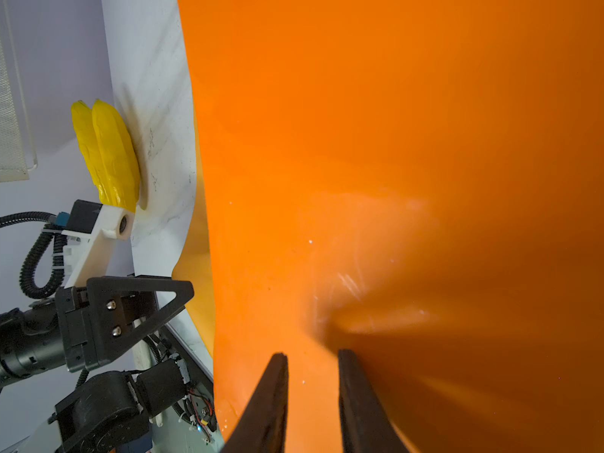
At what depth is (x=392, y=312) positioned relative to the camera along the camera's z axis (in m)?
0.082

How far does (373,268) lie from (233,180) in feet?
0.247

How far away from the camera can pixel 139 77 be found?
38.9 centimetres

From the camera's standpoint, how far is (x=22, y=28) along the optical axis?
0.421 m

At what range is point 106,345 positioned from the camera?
0.687 ft

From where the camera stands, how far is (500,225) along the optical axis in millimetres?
57

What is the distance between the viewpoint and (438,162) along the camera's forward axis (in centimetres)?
6.1

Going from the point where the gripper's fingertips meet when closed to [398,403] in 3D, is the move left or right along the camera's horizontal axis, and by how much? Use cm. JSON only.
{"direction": "right", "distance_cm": 3.0}

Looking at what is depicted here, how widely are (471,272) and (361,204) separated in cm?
3.4

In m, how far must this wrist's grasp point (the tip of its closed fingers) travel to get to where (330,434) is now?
0.037

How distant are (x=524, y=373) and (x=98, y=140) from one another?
1.672 feet

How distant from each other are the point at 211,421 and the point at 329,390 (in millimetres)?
387

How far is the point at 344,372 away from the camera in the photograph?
0.268ft

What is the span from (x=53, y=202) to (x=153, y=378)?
0.375 metres

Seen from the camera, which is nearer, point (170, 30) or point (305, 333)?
point (305, 333)

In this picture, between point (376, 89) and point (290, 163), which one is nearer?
point (376, 89)

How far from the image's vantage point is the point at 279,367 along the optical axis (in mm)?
85

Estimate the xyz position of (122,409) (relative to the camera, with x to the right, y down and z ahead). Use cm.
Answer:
(-22.4, 21.3, 33.2)

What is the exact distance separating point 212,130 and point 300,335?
0.099 m

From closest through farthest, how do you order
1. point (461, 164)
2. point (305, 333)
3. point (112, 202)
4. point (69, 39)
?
1. point (461, 164)
2. point (305, 333)
3. point (112, 202)
4. point (69, 39)

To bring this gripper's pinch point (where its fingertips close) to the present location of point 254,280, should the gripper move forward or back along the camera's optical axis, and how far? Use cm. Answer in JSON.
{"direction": "forward", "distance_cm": 3.1}

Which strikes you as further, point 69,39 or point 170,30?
point 69,39

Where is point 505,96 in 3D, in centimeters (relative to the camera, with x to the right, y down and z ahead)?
(4.2, -2.5, 5.1)

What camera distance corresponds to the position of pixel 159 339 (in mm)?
478

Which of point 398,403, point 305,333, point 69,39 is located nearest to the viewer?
point 398,403

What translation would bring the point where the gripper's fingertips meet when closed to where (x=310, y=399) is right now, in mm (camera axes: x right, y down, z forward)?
(2, 23, 17)

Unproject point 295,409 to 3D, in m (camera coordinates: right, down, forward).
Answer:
(-0.003, 0.079, 0.120)
